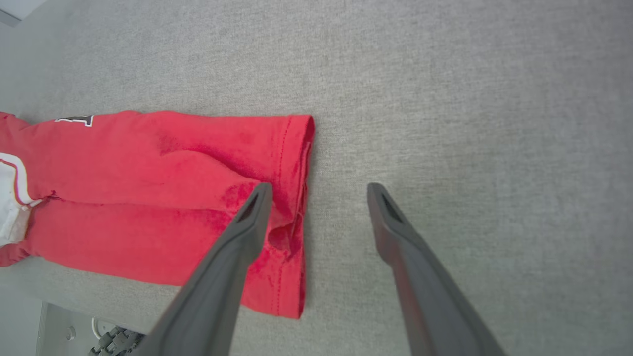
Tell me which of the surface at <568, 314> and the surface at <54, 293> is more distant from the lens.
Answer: surface at <54, 293>
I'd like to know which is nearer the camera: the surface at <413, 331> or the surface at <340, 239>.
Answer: surface at <413, 331>
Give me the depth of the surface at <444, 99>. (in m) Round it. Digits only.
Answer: 0.15
